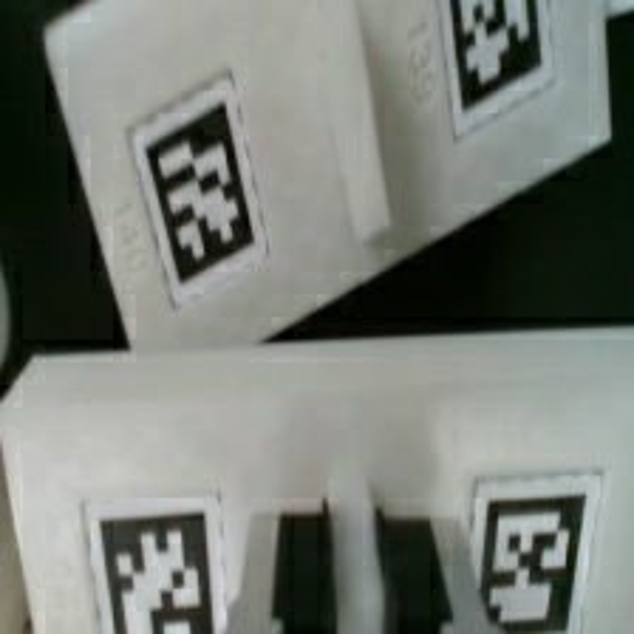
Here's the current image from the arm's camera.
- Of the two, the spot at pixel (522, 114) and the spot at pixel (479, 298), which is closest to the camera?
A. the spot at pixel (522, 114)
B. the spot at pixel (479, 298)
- A.
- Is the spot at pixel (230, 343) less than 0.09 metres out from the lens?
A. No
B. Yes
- A.
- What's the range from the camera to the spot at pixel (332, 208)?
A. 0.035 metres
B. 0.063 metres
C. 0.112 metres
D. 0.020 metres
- C.
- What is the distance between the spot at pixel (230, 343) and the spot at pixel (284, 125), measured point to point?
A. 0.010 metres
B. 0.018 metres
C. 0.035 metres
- C.
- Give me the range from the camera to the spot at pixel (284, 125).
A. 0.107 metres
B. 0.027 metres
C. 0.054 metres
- A.
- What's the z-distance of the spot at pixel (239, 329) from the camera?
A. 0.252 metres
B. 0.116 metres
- B.
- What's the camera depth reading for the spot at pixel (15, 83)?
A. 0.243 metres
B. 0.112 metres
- B.
